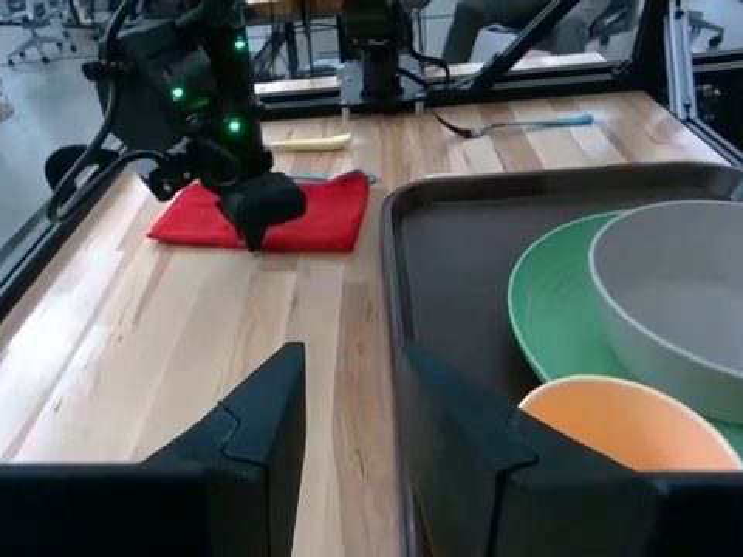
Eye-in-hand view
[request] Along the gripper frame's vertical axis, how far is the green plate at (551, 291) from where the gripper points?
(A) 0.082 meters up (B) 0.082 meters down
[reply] (B) 0.082 meters down
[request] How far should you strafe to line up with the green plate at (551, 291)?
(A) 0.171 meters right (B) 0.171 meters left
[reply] (A) 0.171 meters right
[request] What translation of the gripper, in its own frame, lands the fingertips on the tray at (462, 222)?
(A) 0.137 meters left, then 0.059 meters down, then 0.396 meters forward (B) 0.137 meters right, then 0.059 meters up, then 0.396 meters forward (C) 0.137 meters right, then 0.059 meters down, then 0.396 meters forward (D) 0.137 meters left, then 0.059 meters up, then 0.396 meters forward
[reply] (C) 0.137 meters right, then 0.059 meters down, then 0.396 meters forward
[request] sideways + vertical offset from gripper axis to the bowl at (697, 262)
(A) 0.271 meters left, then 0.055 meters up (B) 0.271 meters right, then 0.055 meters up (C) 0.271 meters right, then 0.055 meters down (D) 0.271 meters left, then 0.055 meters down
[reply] (C) 0.271 meters right, then 0.055 meters down
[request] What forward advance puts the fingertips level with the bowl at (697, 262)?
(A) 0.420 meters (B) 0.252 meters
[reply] (B) 0.252 meters
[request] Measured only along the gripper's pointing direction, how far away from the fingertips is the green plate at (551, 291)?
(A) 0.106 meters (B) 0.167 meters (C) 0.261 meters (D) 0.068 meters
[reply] (C) 0.261 meters
